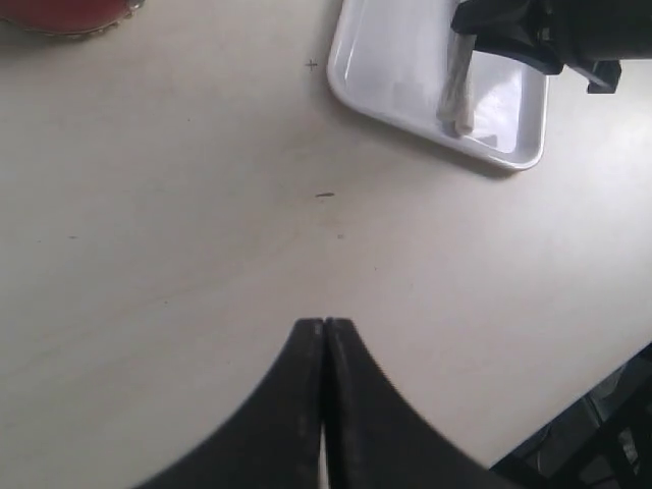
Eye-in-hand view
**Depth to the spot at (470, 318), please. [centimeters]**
36.7 centimetres

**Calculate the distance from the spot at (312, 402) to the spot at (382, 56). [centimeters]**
36.8 centimetres

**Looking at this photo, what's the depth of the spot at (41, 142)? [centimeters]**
30.9 centimetres

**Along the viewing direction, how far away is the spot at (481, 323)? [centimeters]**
36.9 centimetres

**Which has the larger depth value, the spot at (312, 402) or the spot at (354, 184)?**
the spot at (354, 184)

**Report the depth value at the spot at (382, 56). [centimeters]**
40.7 centimetres

